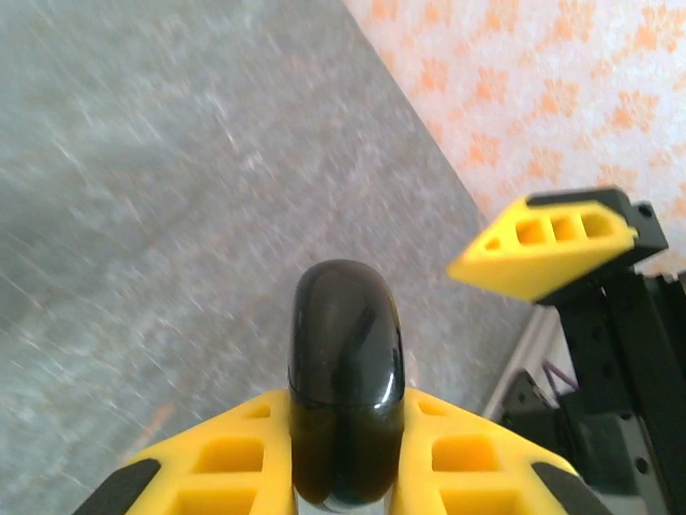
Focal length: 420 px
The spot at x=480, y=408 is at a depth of 447 mm.
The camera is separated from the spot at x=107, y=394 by 241 mm.
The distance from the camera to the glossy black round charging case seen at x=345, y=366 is 66 mm.
